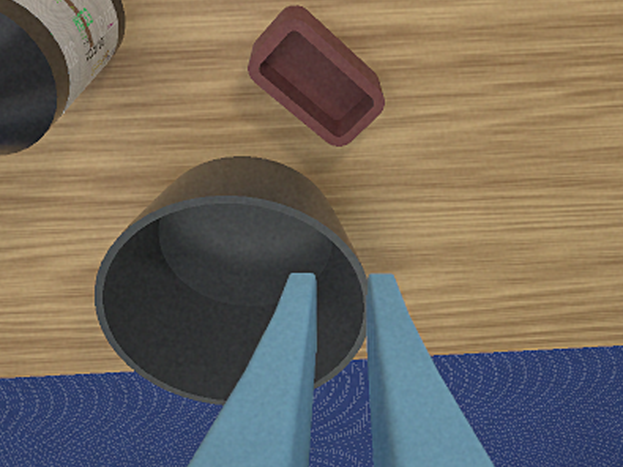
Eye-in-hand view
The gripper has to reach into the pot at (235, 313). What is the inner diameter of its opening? 5.9 in
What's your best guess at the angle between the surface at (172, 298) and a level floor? 77 degrees
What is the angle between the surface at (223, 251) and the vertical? 90 degrees
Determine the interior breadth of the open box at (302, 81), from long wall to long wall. 1.2 in
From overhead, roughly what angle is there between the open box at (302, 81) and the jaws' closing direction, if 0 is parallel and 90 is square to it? 43 degrees
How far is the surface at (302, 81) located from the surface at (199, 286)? 6.8 in
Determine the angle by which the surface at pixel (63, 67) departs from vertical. 0 degrees
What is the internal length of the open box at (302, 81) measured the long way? 2.4 in
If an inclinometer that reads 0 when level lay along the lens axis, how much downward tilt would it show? 55 degrees
